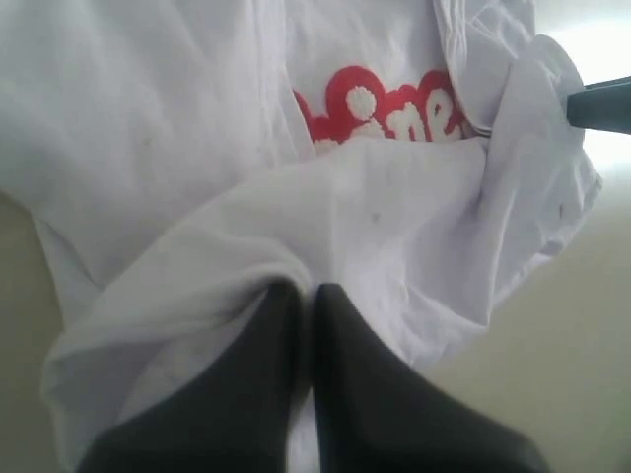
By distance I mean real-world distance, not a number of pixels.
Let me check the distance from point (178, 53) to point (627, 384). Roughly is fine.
approximately 552 millimeters

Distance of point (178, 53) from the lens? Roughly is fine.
approximately 186 millimeters

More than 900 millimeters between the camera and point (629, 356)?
nope

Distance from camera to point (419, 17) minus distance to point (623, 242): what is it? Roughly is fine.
approximately -236 millimeters

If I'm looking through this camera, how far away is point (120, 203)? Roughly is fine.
approximately 170 millimeters

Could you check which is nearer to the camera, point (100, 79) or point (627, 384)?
point (100, 79)

